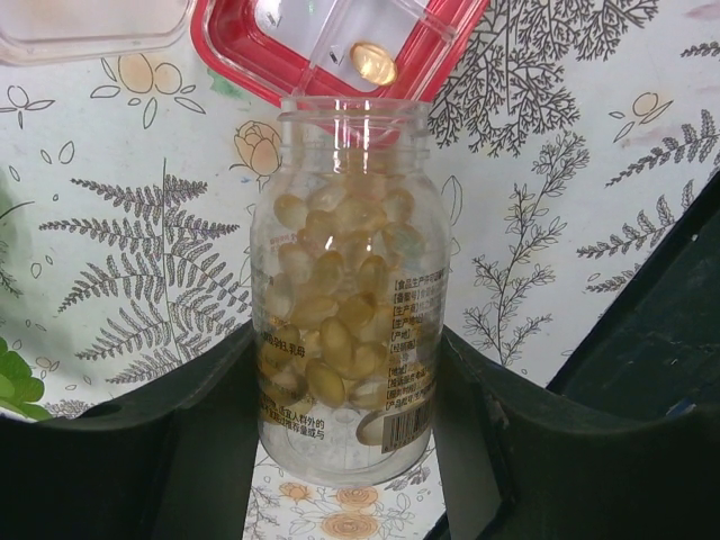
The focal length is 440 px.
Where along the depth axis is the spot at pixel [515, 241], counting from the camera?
~169 mm.

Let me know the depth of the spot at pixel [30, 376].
~189 mm.

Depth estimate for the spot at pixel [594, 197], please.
~158 mm.

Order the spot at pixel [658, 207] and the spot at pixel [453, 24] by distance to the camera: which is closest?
The spot at pixel [453, 24].

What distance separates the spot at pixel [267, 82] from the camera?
~122 mm.

